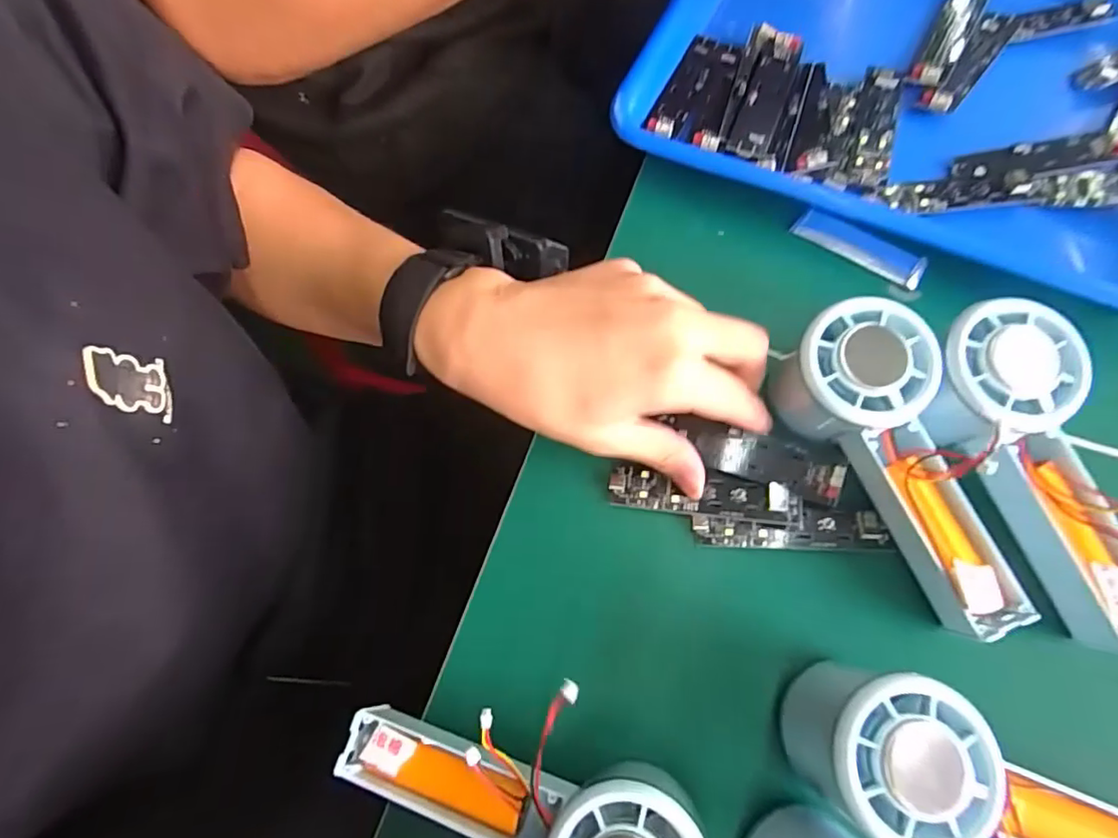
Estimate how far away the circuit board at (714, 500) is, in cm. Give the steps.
Opposite edges: (607, 481), (801, 506)
Actual size ~ 9.7 cm
Size in pixels = sqrt((801 - 607)**2 + (506 - 481)**2) = 196 px
Focal length ~ 570 px
Depth = focal length * actual size / size in pixels = 570 * 9.7 / 196 = 28.2 cm
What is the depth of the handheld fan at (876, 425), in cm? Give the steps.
Opposite edges: (806, 327), (1039, 617)
Actual size ~ 16.6 cm
Size in pixels = sqrt((1039 - 806)**2 + (617 - 327)**2) = 372 px
Depth = focal length * actual size / size in pixels = 570 * 16.6 / 372 = 25.4 cm
